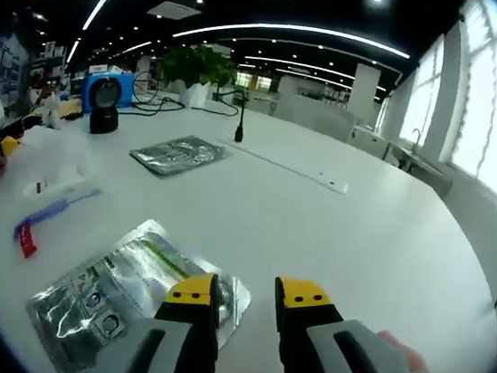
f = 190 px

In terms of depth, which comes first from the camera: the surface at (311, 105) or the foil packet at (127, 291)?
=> the foil packet at (127, 291)
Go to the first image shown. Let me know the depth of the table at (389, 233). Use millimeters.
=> 225 millimeters
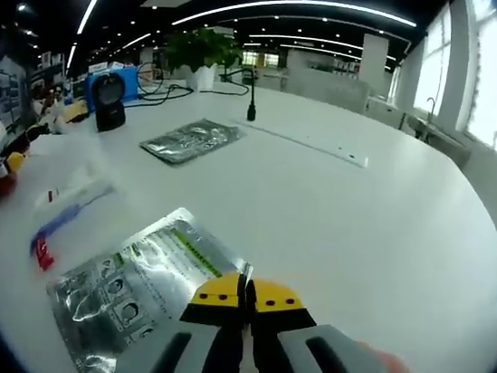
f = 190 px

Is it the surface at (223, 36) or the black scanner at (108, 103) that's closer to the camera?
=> the black scanner at (108, 103)
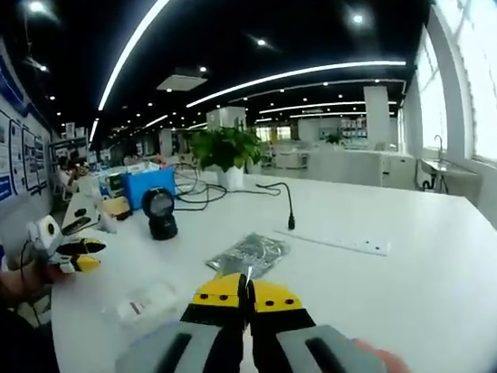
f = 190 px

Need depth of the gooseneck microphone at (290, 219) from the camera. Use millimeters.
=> 481 millimeters
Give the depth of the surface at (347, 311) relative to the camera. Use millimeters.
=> 207 millimeters
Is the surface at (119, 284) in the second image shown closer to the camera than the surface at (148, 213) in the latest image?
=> yes
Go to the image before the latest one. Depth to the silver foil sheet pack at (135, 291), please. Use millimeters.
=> 102 millimeters
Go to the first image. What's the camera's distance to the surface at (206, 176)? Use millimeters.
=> 270 millimeters
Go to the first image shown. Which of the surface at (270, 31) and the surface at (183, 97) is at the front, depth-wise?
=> the surface at (183, 97)
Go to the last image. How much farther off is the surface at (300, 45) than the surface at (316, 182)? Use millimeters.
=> 1693 millimeters
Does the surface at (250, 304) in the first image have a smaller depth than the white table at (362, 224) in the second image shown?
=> yes
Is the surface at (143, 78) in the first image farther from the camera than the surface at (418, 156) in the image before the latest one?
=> yes
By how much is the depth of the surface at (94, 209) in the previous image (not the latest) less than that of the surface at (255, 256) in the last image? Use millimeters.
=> 220 millimeters
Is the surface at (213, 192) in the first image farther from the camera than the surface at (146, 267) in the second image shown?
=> yes
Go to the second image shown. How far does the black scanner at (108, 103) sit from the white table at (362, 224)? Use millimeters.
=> 514 millimeters
